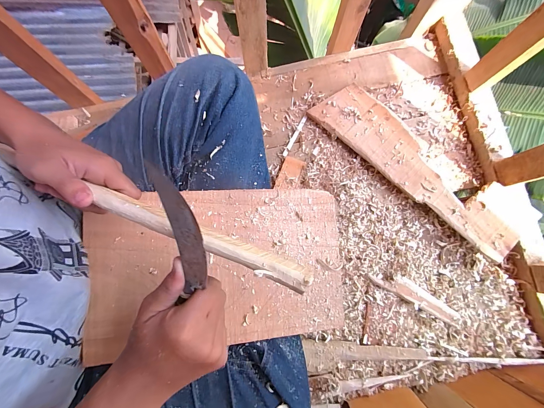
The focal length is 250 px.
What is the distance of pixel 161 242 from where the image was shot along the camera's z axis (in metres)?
0.32

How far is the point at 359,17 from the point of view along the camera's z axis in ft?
1.68

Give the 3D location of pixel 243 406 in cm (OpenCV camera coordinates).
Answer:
(-3.4, 23.9, 30.0)

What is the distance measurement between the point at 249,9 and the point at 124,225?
41.0 cm

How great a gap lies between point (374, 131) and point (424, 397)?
0.50 meters

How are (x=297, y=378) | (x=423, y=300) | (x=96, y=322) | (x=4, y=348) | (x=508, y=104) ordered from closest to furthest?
1. (x=4, y=348)
2. (x=96, y=322)
3. (x=297, y=378)
4. (x=423, y=300)
5. (x=508, y=104)

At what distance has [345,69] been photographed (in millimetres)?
590

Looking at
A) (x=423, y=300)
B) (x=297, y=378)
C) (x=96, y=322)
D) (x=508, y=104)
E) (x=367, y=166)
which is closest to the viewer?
(x=96, y=322)

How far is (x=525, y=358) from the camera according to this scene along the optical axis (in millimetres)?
462

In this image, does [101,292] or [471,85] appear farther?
[471,85]

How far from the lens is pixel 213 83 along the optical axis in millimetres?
315

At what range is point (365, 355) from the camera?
1.514 ft

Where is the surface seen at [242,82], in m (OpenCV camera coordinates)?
(-0.038, -0.156, 0.327)

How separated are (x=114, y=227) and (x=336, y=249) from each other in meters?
0.29

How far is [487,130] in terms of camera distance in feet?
1.69

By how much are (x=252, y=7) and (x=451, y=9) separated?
1.456ft

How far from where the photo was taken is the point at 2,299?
21.8cm

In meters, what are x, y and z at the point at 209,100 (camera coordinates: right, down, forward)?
(-0.079, -0.130, 0.318)

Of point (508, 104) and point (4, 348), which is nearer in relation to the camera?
point (4, 348)

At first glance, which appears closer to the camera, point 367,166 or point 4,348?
point 4,348

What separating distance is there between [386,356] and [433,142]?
1.461 feet

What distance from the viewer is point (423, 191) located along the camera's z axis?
0.50 meters

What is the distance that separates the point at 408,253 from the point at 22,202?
0.59 metres
